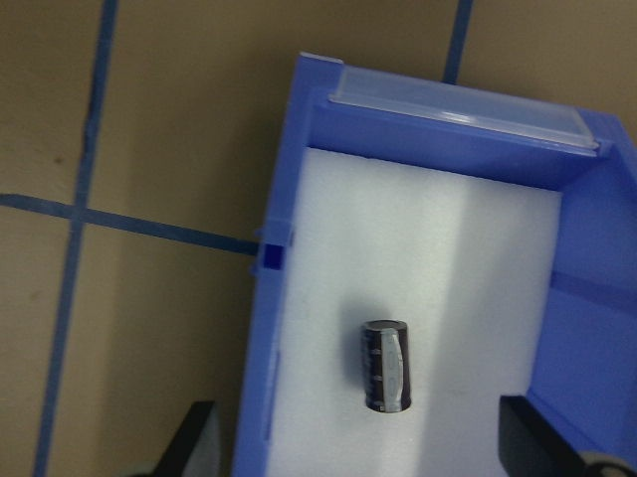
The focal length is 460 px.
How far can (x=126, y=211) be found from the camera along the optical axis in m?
0.299

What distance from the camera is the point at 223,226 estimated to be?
305 millimetres

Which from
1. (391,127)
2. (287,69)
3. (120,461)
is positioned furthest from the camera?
(120,461)

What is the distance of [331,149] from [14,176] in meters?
0.204

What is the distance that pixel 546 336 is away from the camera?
312mm

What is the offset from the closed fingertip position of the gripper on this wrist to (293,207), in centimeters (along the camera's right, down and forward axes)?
(-2.7, -7.4, 7.1)

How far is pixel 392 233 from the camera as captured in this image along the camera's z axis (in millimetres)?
305

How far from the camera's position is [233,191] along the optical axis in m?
0.302

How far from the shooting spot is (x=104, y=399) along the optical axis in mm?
313

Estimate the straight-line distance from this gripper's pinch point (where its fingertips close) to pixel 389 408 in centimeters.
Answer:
13.3

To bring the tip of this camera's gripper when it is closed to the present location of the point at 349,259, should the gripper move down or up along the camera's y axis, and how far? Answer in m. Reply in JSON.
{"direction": "up", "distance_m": 0.044}

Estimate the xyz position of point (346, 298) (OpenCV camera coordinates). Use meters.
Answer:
(0.015, 0.042, 0.307)

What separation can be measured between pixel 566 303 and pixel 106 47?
338mm

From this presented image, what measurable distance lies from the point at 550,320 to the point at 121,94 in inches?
12.50

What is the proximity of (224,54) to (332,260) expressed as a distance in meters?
0.149

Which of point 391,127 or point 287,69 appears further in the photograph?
point 287,69

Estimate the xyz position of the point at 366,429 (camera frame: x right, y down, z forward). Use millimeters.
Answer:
(29, 135, 318)

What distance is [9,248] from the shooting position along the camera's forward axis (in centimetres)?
29.6

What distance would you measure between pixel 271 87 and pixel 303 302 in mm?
142

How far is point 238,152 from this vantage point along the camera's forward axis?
0.299 m

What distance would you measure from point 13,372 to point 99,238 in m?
0.110

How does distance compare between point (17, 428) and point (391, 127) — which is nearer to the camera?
point (391, 127)

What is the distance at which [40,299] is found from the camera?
0.988 feet

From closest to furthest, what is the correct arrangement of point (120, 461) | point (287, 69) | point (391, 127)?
point (391, 127) < point (287, 69) < point (120, 461)

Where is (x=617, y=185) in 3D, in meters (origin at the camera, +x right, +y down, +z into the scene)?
(0.169, -0.029, 0.264)

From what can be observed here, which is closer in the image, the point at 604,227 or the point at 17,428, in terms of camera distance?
the point at 604,227

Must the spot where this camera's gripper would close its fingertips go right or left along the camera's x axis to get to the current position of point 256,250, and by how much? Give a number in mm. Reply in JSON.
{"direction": "left", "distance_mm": 57}
